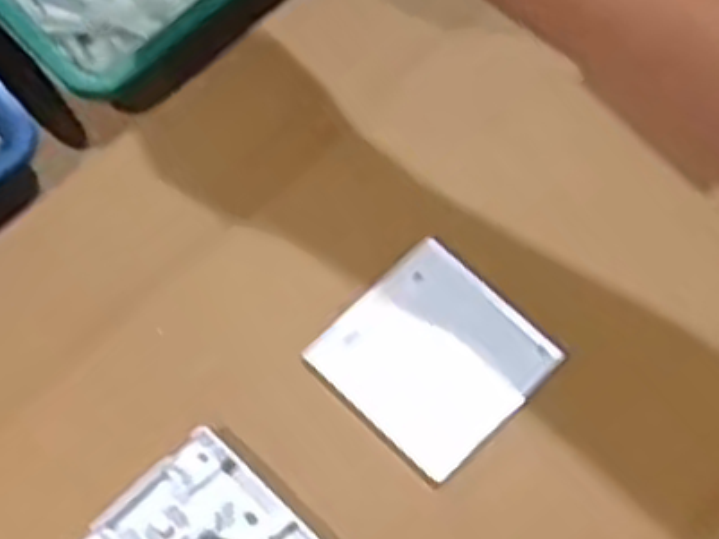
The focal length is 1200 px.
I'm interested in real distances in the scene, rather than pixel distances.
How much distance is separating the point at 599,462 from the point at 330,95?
0.231 m

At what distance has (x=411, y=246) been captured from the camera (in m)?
0.577

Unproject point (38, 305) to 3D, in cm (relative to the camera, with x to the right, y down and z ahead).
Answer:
(-15.6, 1.8, 58.6)

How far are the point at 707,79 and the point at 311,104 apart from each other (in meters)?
0.245

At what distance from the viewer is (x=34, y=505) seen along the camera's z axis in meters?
0.559

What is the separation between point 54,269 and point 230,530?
0.531 ft

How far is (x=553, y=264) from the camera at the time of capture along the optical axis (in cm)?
58.9

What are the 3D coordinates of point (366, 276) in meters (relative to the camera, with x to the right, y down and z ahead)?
(0.003, 0.004, 0.573)

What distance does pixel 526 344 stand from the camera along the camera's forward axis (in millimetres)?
553

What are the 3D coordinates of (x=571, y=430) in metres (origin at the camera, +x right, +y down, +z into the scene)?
(0.105, 0.080, 0.593)

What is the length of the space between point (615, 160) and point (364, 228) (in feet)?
0.431

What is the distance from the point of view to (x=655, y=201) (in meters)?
0.591

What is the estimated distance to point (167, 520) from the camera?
51.7cm

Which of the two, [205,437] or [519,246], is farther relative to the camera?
[519,246]

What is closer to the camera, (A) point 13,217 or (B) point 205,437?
(B) point 205,437

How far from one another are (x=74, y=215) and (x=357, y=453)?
0.185 m

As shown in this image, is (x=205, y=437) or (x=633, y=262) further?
(x=633, y=262)

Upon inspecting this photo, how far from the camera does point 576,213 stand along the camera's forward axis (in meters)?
0.611

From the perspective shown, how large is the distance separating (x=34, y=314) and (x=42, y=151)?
81 millimetres

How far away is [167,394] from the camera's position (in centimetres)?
56.4

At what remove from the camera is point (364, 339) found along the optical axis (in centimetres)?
55.7
